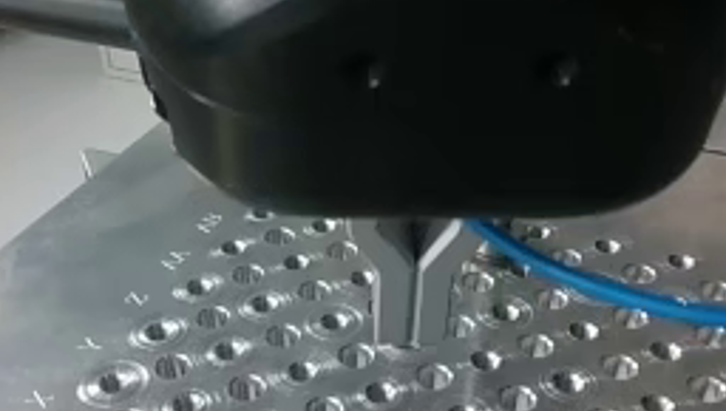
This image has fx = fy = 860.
closest to cam between pixel (313, 395) and pixel (117, 66)?
Pixel (313, 395).

In the actual world, pixel (205, 386) is how far from pixel (494, 293)? Round it.
3 inches.

camera to pixel (716, 171) distance pls
Round it.
11 inches.

I'd like the distance from the camera to pixel (205, 386). Round it.
8 inches.

need distance pixel (350, 299) to pixel (83, 316)
Round it.
3 inches.

